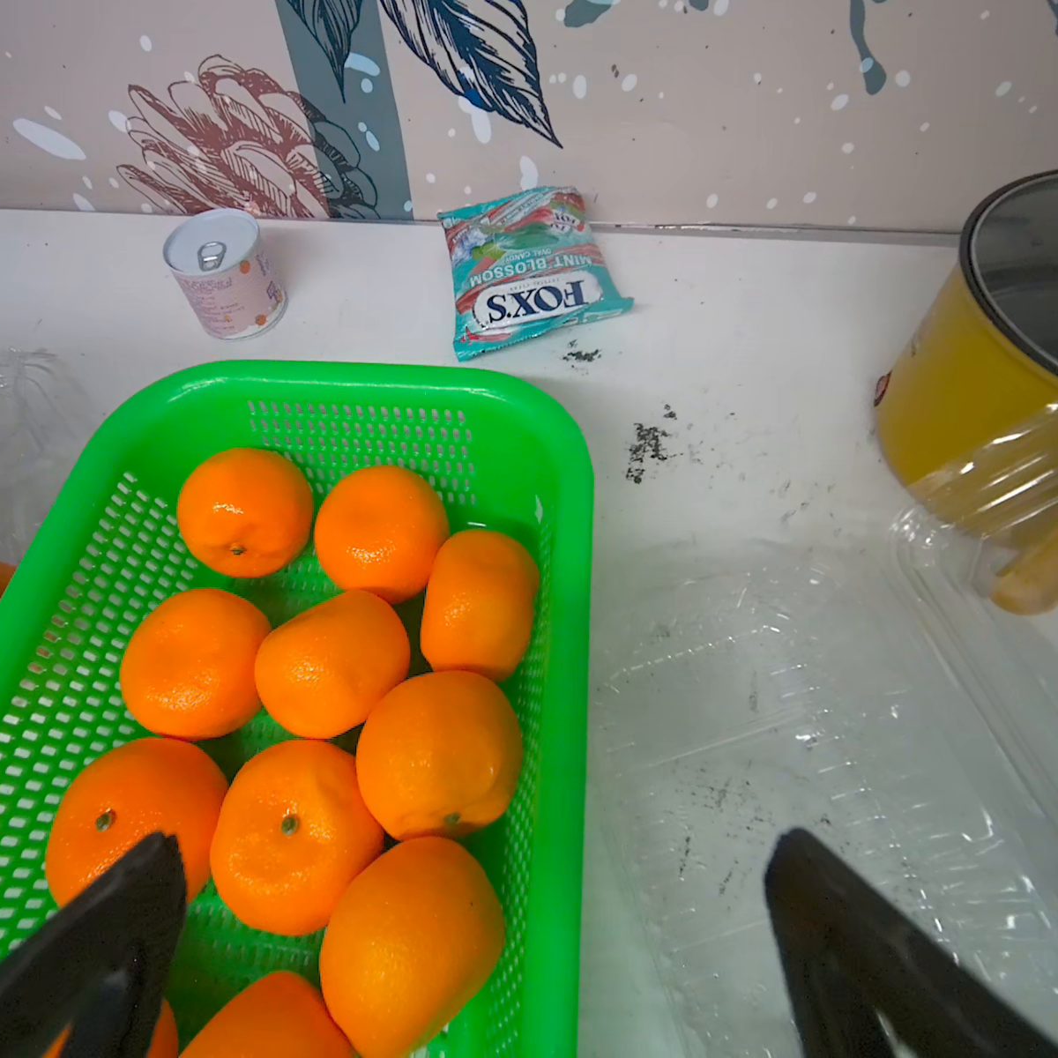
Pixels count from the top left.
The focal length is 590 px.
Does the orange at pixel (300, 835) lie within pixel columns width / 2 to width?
no
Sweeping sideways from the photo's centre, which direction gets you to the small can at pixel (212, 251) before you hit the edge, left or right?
left
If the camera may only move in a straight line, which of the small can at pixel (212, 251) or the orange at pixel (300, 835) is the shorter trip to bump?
the orange
